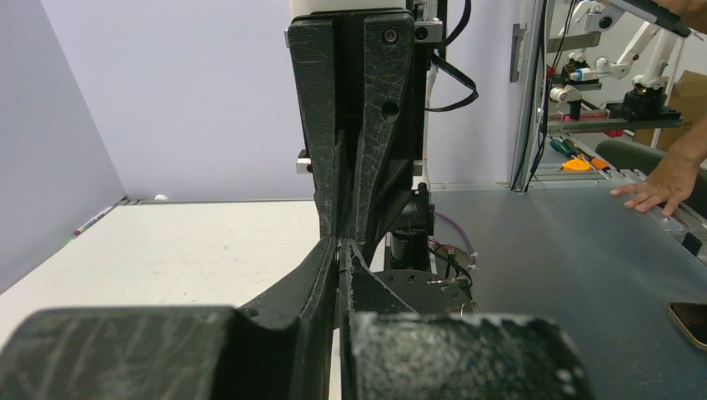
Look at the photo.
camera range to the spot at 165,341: 3.1 centimeters
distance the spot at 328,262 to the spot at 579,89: 140.0 centimeters
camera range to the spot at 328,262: 11.4 centimeters
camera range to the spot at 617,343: 45.8 centimeters
